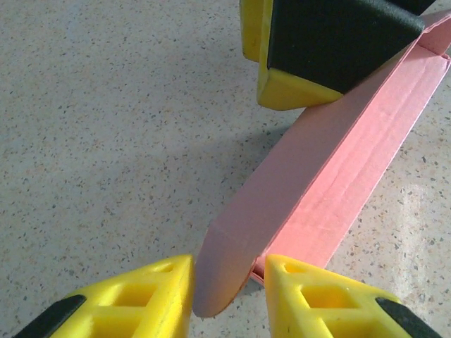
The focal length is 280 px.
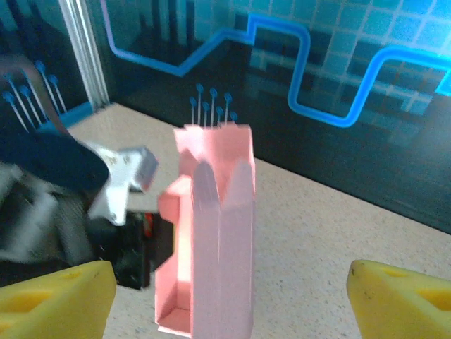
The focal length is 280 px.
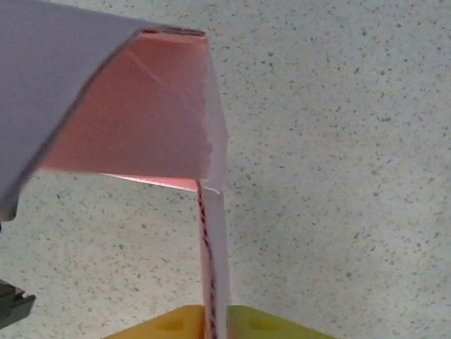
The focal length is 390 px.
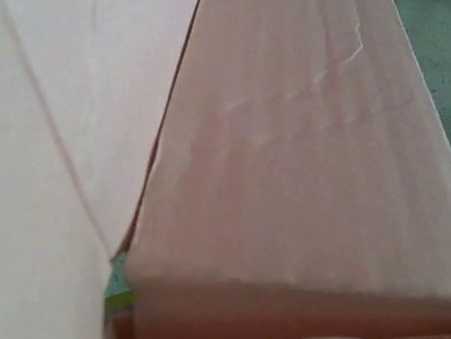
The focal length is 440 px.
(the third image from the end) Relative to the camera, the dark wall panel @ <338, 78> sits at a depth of 18.6 inches.
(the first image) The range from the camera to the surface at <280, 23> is 3.7 inches.
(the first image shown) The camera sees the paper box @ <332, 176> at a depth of 5.4 inches.
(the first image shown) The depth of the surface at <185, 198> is 9.2 inches.
